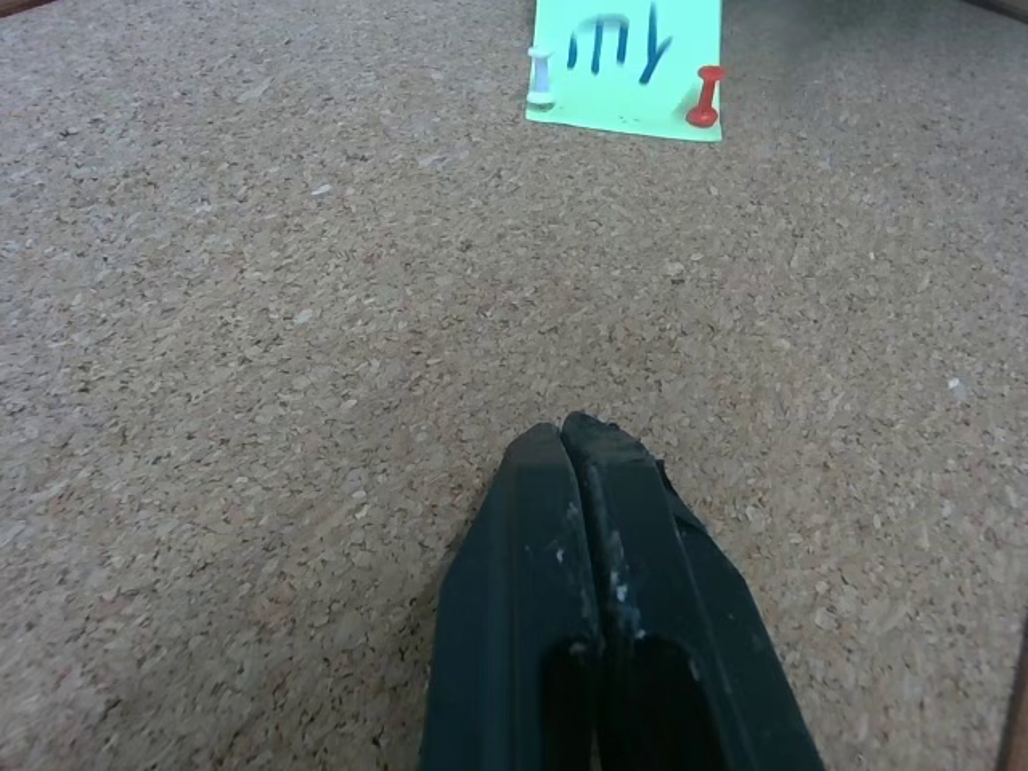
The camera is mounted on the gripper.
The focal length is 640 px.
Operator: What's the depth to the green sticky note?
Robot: roughly 17.5 cm
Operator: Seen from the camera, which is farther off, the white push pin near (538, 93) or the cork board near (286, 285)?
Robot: the white push pin
